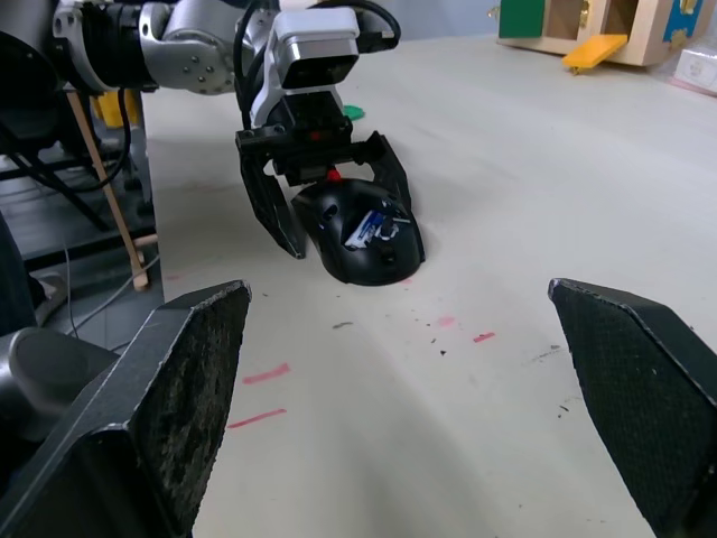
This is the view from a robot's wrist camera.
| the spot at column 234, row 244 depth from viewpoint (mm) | 275 |
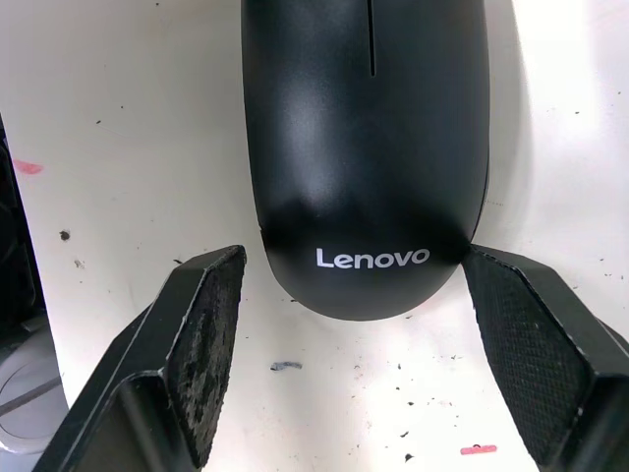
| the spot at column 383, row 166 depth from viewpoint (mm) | 85 |
